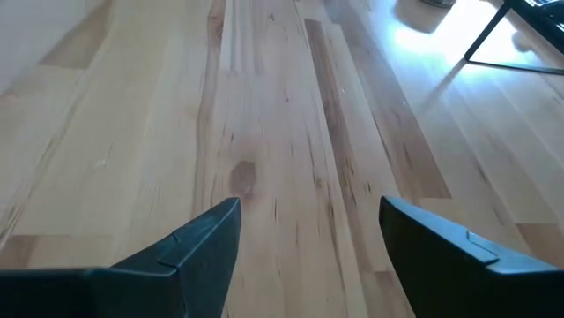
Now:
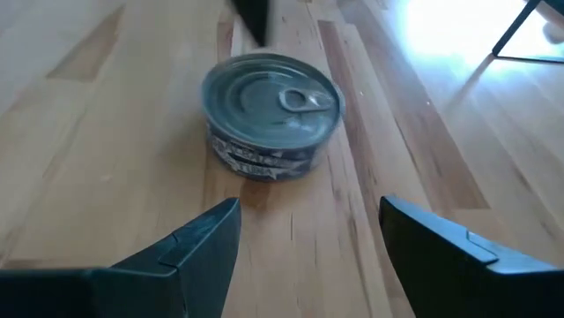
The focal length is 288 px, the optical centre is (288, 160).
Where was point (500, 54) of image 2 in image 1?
[471, 59]
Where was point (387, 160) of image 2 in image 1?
[364, 153]
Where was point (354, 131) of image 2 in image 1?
[335, 125]
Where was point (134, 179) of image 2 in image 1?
[129, 165]
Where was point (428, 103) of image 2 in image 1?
[404, 102]
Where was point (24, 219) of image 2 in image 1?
[24, 199]
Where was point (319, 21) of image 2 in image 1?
[306, 20]
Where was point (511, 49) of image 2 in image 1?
[481, 54]
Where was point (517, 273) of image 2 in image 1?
on the gripper
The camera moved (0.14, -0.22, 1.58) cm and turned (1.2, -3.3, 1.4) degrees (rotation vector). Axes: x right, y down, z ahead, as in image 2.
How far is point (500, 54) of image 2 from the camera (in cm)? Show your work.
Same point in image 1: (471, 59)
Lens distortion: small
Corrected for the turn = (471, 59) rotated by (-1.2, 3.3, -1.4) degrees = (491, 57)
Shift in x = 491 - 500 = -9 px, too small to triangulate
Depth by eye ≈ 32.5 cm
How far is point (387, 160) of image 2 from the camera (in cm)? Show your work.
Same point in image 1: (364, 153)
Lens distortion: small
Corrected for the turn = (364, 153) rotated by (-1.2, 3.3, -1.4) degrees = (382, 157)
Shift in x = 382 - 387 = -5 px, too small to triangulate
Depth by eye ≈ 19.9 cm
